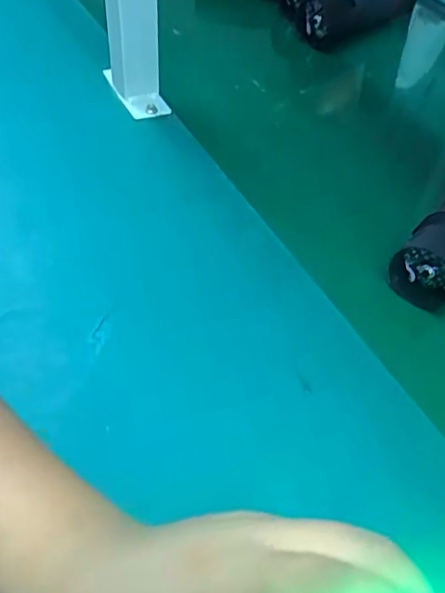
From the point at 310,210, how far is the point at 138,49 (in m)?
0.591

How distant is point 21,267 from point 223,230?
6.71 inches

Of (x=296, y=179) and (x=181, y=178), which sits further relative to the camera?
(x=296, y=179)

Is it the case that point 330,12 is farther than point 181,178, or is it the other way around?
point 330,12

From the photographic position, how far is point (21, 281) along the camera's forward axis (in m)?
0.414

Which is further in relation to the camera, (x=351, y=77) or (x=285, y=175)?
(x=285, y=175)

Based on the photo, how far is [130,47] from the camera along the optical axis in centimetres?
55.4

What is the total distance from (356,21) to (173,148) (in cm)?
35.8

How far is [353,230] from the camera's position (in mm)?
1100

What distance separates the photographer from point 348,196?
1.071m

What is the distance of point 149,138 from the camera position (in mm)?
570

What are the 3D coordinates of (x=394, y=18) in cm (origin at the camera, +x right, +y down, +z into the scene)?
(24.5, -39.5, 79.6)

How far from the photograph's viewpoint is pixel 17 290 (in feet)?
1.336

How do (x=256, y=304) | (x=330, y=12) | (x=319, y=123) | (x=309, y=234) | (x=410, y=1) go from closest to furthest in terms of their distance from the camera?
(x=256, y=304)
(x=330, y=12)
(x=410, y=1)
(x=319, y=123)
(x=309, y=234)

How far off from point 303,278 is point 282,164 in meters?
0.639

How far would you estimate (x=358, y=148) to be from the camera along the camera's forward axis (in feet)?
3.347

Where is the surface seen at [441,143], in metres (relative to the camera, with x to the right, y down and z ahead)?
(0.374, -0.260, 0.937)

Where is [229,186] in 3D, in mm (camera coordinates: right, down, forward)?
(7, -100, 508)

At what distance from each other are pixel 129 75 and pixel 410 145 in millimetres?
579

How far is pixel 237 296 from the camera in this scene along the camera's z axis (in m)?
0.448

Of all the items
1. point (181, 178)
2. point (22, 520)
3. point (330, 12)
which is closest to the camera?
point (22, 520)

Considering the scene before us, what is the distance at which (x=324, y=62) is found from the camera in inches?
30.71

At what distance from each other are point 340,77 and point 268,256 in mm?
516
